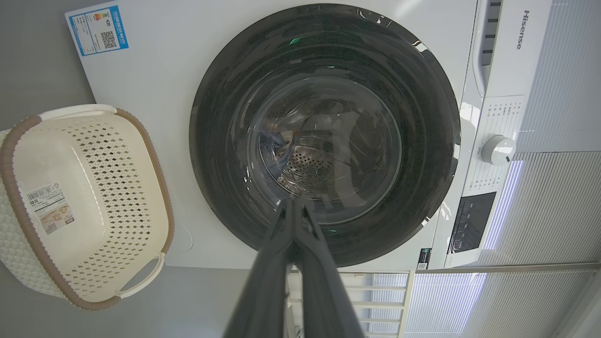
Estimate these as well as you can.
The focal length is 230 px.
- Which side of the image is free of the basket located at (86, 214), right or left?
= right
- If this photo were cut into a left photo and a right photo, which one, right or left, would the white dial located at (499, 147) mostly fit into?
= right
